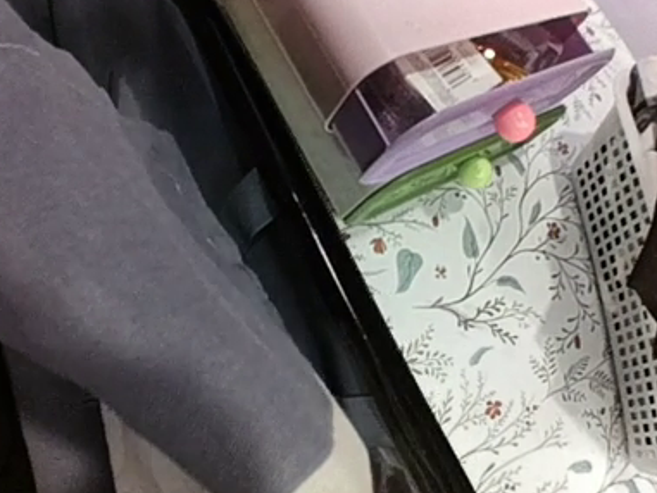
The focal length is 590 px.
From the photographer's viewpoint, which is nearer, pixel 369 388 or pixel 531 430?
pixel 369 388

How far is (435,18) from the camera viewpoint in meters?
0.267

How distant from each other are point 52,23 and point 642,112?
397 mm

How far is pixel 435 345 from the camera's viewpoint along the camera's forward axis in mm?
382

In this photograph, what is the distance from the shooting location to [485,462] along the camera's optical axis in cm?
36.7

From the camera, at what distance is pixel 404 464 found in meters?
0.231

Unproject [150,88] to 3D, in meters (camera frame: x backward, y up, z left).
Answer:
(-0.284, 0.079, 0.092)

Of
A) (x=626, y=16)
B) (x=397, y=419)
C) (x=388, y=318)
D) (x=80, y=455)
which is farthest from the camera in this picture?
(x=626, y=16)

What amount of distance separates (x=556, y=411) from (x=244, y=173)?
294mm

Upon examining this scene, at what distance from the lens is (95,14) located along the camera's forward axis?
271 millimetres

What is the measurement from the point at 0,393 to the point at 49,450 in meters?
0.036

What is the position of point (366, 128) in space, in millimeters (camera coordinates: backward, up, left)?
(-266, 54, -17)

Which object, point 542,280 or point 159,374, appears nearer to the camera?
point 159,374

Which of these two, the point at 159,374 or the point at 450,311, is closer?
the point at 159,374

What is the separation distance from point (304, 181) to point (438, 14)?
4.39 inches

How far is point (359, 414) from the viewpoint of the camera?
0.242m

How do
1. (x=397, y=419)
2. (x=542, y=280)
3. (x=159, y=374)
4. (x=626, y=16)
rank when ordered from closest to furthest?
(x=159, y=374) < (x=397, y=419) < (x=542, y=280) < (x=626, y=16)

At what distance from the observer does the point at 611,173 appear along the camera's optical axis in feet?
1.379

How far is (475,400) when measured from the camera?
379mm

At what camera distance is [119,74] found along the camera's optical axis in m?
0.292

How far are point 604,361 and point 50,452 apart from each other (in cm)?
40.1

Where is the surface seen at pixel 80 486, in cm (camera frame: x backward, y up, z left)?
(-25.3, -11.8, 12.0)
